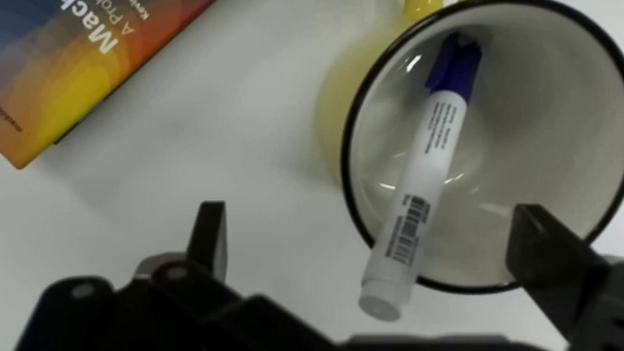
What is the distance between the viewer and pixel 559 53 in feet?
0.585

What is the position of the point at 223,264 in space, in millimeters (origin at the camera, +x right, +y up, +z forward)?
(-24, -24, 141)

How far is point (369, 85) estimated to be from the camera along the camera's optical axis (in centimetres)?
15.7

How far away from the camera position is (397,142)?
24.6 cm

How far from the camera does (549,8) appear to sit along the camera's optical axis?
0.157 metres

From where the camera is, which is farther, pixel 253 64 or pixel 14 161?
pixel 253 64

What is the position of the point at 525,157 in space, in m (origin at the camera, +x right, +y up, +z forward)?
(0.085, 0.007, 0.218)

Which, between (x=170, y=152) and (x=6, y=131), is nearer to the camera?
(x=6, y=131)

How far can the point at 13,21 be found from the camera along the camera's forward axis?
175 millimetres

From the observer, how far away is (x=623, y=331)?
0.311 feet

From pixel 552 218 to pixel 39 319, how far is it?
128 millimetres

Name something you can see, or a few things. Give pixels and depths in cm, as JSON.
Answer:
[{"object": "mug", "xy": [563, 107], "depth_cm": 19.6}]

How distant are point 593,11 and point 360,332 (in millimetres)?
191

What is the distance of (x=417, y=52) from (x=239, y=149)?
90 mm

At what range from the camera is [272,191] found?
25.2cm

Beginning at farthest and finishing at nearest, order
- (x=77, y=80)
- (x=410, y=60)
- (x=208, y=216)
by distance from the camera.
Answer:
(x=410, y=60)
(x=77, y=80)
(x=208, y=216)

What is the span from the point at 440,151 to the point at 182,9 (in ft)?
0.336

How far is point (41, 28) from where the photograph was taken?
17.7cm
